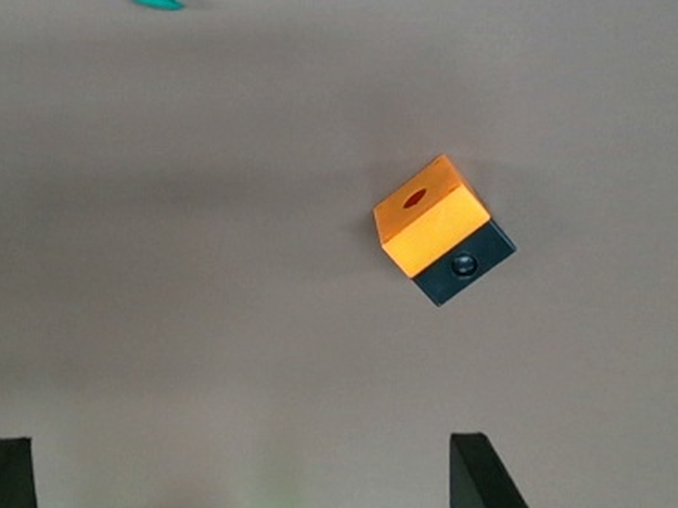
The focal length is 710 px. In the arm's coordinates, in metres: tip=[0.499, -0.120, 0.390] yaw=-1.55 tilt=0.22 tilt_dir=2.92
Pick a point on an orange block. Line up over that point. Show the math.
Orange block: at (434, 212)
Spot straight below the gripper: (296, 99)
Offset right in the image ~ 0.097 m
Offset up in the image ~ -0.066 m
Image right, in the arm's axes = (cos(yaw), sin(yaw)) = (cos(-1.55), sin(-1.55)) = (0.021, -1.000)
Image up, in the arm's axes = (-sin(yaw), cos(yaw)) = (1.000, 0.021)
Move = offset right * image right + offset up * image up = 0.097 * (0.021, -1.000) + (-0.066) * (1.000, 0.021) = (-0.064, -0.098) m
Target = tip + move = (0.499, -0.120) + (-0.064, -0.098) = (0.435, -0.218) m
Distance to move = sqrt((-0.064)**2 + (-0.098)**2) = 0.117 m
Already lined up (within 0.02 m)? 0.117 >= 0.02, so no
